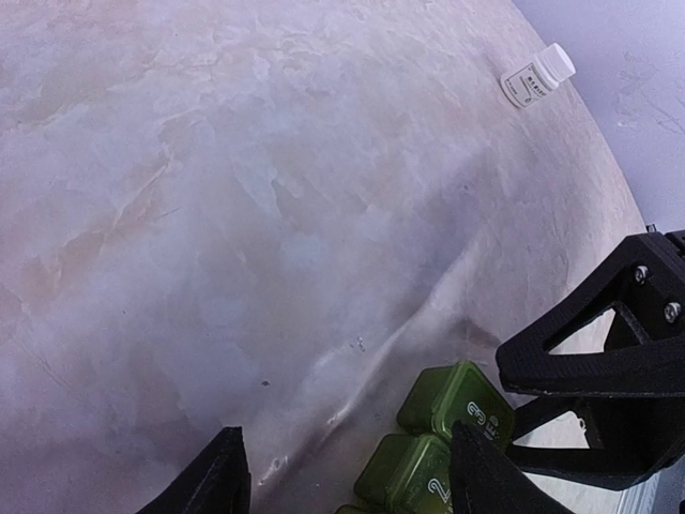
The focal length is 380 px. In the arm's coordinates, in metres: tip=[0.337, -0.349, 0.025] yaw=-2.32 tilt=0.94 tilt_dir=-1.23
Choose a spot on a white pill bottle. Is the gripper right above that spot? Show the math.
White pill bottle: at (538, 75)
Going straight down, the gripper lands at: (313, 437)
Error right in the image ≈ 0.169 m
Error up in the image ≈ 0.227 m
Image right, in the arm's axes = (cos(yaw), sin(yaw)) = (cos(-2.32), sin(-2.32)) = (-0.681, -0.732)
Image up, in the arm's axes = (-sin(yaw), cos(yaw)) = (0.732, -0.681)
Move = error right × image right + error up × image up = 0.169 × (-0.681, -0.732) + 0.227 × (0.732, -0.681) = (0.051, -0.278) m
New position = tip + move = (0.337, -0.349) + (0.051, -0.278) = (0.388, -0.627) m
Distance to move = √(0.051² + (-0.278)²) = 0.283 m
Lined up (within 0.02 m)? 0.283 ≥ 0.02, so no
